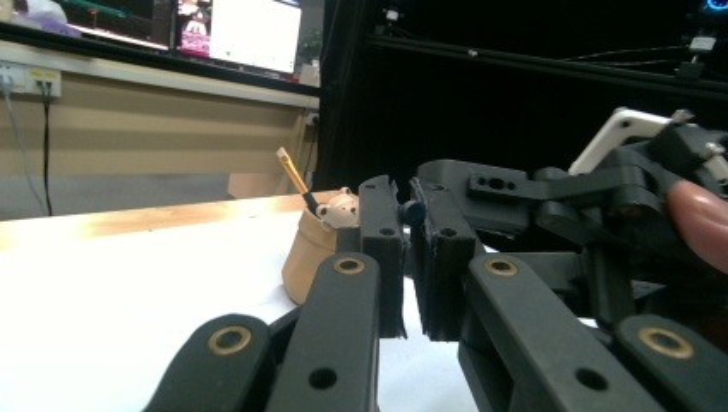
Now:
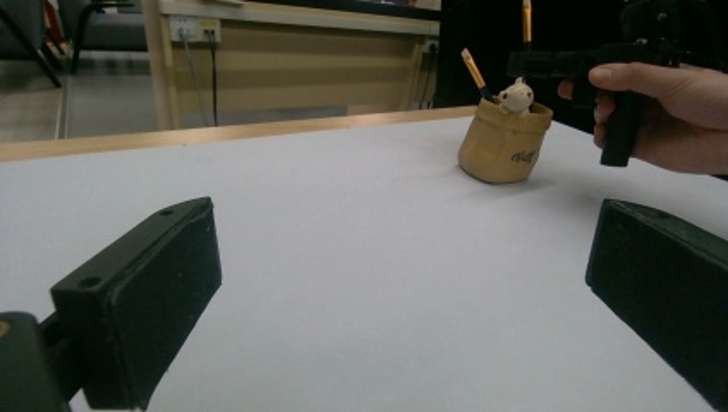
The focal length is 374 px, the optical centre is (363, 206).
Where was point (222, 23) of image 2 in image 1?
[63, 75]
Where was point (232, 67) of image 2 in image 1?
[75, 126]
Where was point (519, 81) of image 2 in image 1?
[343, 192]
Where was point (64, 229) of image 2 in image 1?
out of view
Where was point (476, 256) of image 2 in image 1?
out of view
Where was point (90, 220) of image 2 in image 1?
out of view
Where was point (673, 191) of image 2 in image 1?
hidden
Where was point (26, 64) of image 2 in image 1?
out of view
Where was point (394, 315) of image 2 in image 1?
out of view
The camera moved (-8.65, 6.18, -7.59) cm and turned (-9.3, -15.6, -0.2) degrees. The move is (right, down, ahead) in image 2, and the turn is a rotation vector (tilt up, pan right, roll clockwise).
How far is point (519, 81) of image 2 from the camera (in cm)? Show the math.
Same point in image 1: (343, 192)
Lens distortion: small
Corrected for the turn = (343, 192) rotated by (9.3, 15.6, 0.2) degrees = (447, 129)
Disparity in x = 447 - 519 = -72 px
Pixels from centre = 447 - 363 = 84 px
Depth = (focal length · move right - pixels from centre · move ahead) / disparity = (374 · (-8.65) - 84 · (-7.59)) / (-72) = (-3235.1 - (-637.56)) / (-72) = -2597.54 / (-72) = 36.1 cm
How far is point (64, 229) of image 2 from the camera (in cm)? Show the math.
Same point in image 1: out of view, so can't triangulate
Depth by eye ≈ 24.4 cm
